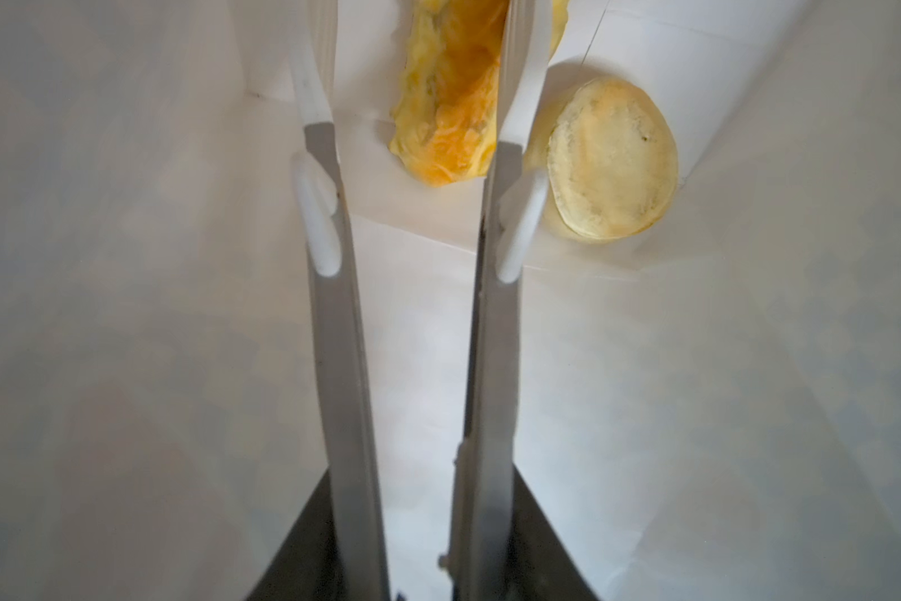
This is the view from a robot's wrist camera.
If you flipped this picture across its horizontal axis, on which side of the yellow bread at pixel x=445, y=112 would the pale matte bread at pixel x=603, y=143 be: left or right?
right
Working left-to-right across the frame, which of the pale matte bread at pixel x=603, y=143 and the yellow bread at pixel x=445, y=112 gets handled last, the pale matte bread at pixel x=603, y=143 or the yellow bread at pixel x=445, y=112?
the pale matte bread
